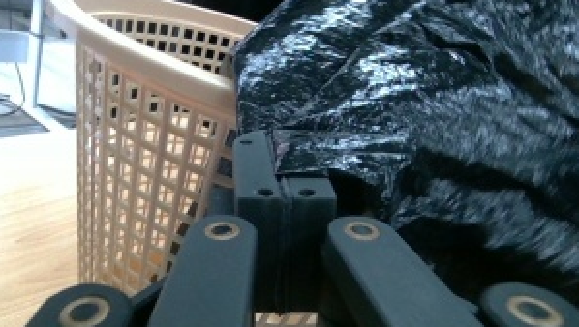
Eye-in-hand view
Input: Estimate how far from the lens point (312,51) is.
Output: About 13.7 centimeters
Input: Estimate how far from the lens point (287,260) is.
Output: About 9.2 centimeters
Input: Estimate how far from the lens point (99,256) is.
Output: About 21.6 centimeters
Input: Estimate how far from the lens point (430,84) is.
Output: About 13.6 centimeters
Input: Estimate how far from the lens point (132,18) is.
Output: About 29.2 centimeters
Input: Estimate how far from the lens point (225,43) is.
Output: About 37.0 centimeters
